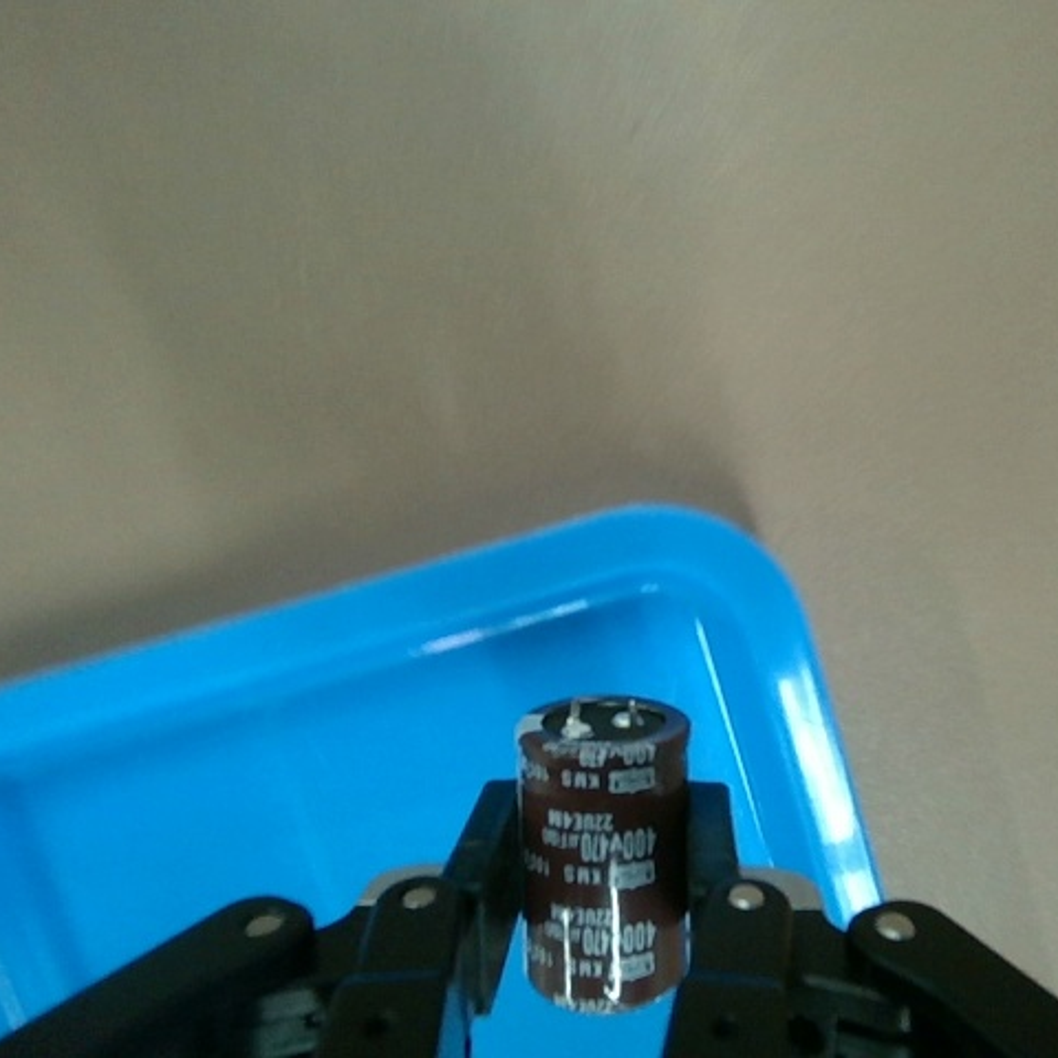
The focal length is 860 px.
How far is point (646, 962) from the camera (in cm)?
13.9
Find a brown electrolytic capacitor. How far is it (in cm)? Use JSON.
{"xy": [605, 847], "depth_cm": 13.6}
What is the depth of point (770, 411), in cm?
21.7
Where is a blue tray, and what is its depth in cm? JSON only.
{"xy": [807, 704], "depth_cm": 19.2}
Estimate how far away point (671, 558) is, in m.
0.188
